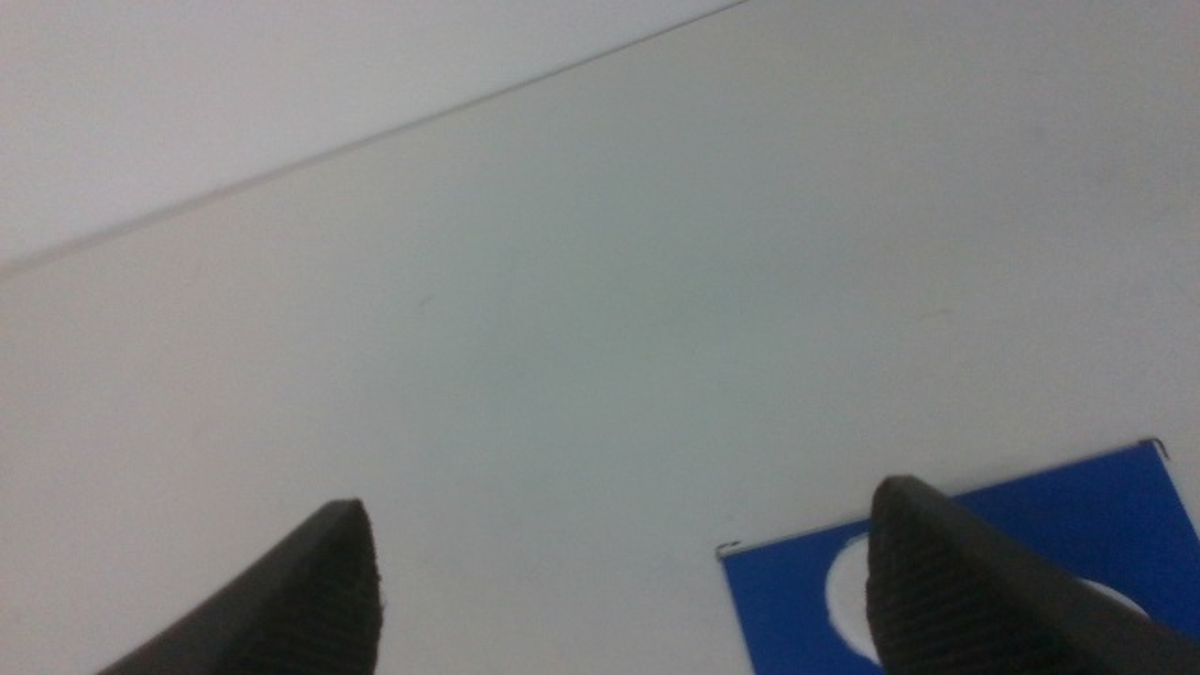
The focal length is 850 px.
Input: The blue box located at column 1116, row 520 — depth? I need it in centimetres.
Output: 37.9
